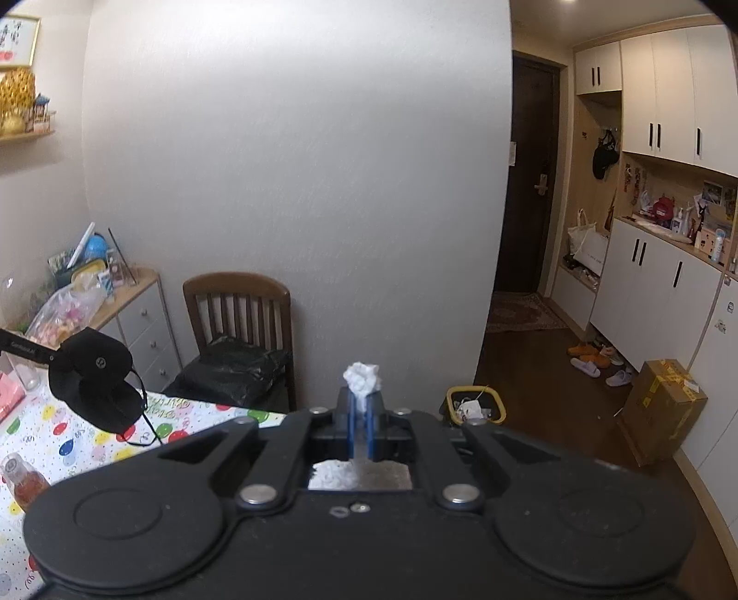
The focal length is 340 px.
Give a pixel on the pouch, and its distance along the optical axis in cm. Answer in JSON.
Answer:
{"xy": [94, 369], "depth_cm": 27.4}

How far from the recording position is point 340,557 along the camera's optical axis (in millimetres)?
41

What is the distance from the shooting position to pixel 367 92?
0.92 m

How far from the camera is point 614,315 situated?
1855mm

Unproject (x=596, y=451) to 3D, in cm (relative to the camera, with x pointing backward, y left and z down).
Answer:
(-132.3, -117.1, 68.1)

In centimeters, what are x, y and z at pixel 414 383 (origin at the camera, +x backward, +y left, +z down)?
(-141.9, -22.3, 28.6)

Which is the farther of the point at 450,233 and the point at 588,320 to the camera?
the point at 588,320

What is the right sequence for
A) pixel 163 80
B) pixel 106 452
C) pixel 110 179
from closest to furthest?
pixel 106 452 < pixel 163 80 < pixel 110 179

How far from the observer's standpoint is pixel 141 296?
3.538ft

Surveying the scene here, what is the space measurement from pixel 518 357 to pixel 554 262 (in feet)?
3.69

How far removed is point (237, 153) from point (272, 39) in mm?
422

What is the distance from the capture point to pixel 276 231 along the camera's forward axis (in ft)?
3.71

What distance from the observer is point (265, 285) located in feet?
3.74

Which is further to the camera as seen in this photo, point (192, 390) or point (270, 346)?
point (270, 346)

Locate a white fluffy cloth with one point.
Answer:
[363, 380]

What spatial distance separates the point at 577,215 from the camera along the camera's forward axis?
7.839 ft

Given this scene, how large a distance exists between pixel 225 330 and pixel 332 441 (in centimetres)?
130.0

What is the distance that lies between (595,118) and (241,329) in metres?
3.02

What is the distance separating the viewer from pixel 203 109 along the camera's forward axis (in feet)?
3.03
